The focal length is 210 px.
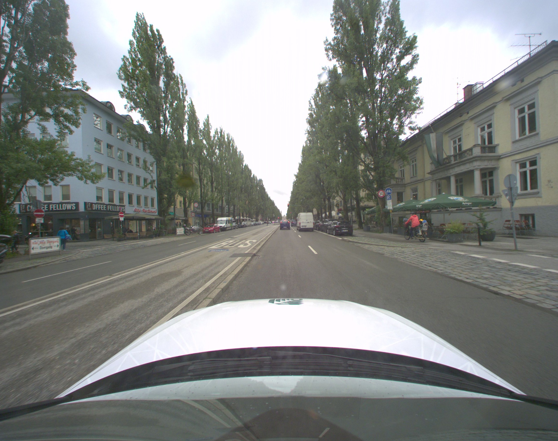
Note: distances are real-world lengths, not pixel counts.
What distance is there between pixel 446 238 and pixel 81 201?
34.2 metres

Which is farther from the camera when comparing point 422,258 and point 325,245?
point 325,245

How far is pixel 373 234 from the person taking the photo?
17922 millimetres

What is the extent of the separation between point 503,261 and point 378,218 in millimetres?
14897

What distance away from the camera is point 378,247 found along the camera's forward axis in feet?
34.6

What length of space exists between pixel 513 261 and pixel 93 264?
50.8 ft

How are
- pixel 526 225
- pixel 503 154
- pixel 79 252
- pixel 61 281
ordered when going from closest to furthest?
1. pixel 61 281
2. pixel 79 252
3. pixel 526 225
4. pixel 503 154

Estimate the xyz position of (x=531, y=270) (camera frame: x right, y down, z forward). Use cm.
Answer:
(636, 130, 534)

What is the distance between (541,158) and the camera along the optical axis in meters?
13.0

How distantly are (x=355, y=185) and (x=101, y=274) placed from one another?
2281 centimetres

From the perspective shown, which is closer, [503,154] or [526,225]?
[526,225]

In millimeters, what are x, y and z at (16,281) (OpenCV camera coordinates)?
(-8230, 1901, 6461)

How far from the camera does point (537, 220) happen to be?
13.3m

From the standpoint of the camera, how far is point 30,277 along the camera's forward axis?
273 inches

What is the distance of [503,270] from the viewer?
5.40 m

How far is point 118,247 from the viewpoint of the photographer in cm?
1571

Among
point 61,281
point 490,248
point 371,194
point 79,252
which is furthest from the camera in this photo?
point 371,194

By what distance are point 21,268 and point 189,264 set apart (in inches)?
304

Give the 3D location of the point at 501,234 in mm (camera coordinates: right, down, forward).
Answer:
(14890, 1015, 14197)

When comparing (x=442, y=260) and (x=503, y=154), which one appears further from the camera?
(x=503, y=154)

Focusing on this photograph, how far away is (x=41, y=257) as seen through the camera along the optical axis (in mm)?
11286

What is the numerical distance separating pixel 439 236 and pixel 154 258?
16395 mm

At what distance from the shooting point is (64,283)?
5689 millimetres
